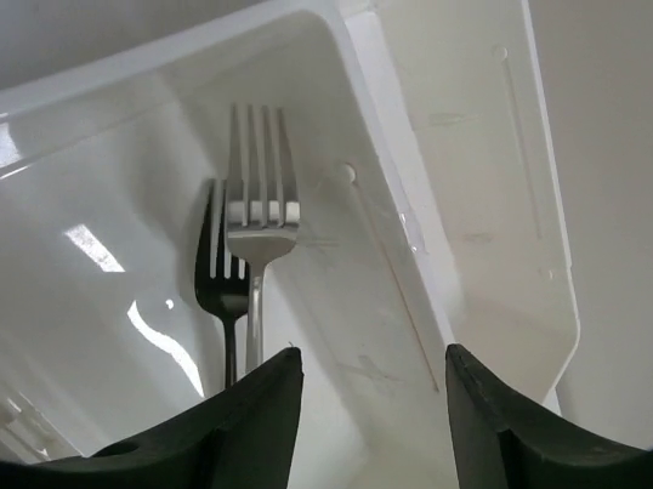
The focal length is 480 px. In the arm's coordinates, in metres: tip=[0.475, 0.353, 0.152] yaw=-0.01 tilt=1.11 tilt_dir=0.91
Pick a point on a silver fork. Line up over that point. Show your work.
Silver fork: at (262, 203)
Where the gripper would land: (198, 327)
Error right in the image ≈ 0.006 m
Error up in the image ≈ 0.052 m
Image right, in the arm's axes = (cos(yaw), sin(yaw)) = (cos(-0.01), sin(-0.01)) = (1.000, -0.010)
Image up, in the arm's axes = (-sin(yaw), cos(yaw)) = (0.010, 1.000)
Move = error right · image right + error up · image up = 0.006 · (1.000, -0.010) + 0.052 · (0.010, 1.000) = (0.007, 0.052) m
New position = tip + move = (0.475, 0.353) + (0.007, 0.052) = (0.482, 0.405) m
Distance to move = √(0.007² + 0.052²) = 0.052 m
Lined up before the move (within 0.02 m)? 0.052 ≥ 0.02, so no
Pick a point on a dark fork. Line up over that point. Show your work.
Dark fork: at (222, 284)
Where the gripper would land: (198, 327)
Error right in the image ≈ 0.003 m
Error up in the image ≈ 0.019 m
Image right, in the arm's axes = (cos(yaw), sin(yaw)) = (cos(-0.01), sin(-0.01)) = (1.000, -0.010)
Image up, in the arm's axes = (-sin(yaw), cos(yaw)) = (0.010, 1.000)
Move = error right · image right + error up · image up = 0.003 · (1.000, -0.010) + 0.019 · (0.010, 1.000) = (0.003, 0.019) m
New position = tip + move = (0.475, 0.353) + (0.003, 0.019) = (0.478, 0.372) m
Distance to move = √(0.003² + 0.019²) = 0.019 m
Lined up before the move (within 0.02 m)? 0.019 < 0.02, so yes
